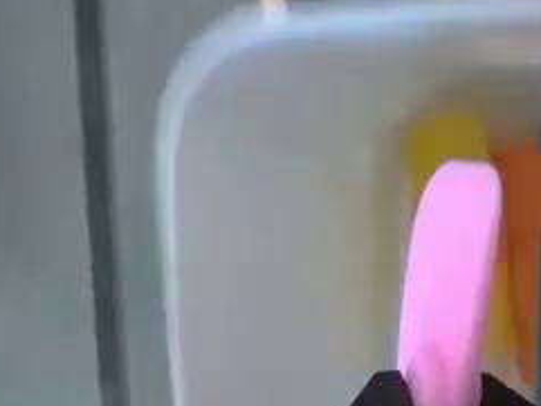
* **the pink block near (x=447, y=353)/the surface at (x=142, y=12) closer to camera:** pink block near (x=447, y=353)
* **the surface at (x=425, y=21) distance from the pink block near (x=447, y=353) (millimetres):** 50
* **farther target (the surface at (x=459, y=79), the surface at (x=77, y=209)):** surface at (x=77, y=209)
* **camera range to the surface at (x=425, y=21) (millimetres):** 109
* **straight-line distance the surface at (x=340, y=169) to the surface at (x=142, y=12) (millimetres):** 1361
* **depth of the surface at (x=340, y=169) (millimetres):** 163
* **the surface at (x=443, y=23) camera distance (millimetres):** 112
